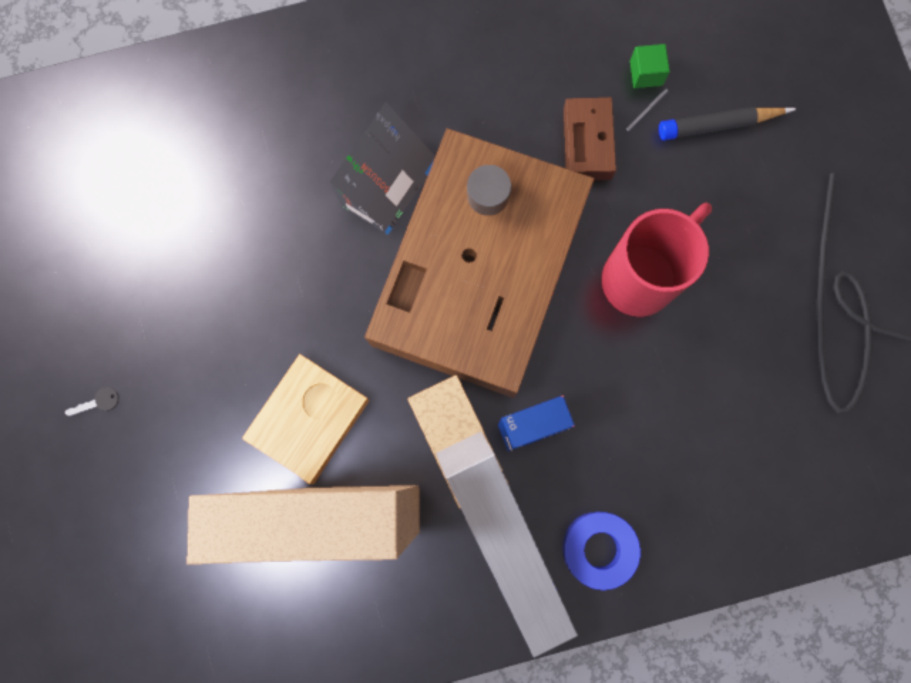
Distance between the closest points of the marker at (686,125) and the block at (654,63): 4.1 cm
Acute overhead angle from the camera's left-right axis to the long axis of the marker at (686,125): 9°
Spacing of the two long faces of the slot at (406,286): 2.3 cm
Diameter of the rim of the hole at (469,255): 1.4 cm
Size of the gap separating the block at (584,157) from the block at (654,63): 3.3 cm
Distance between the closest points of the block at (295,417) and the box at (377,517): 0.4 cm
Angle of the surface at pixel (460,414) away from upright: 90°
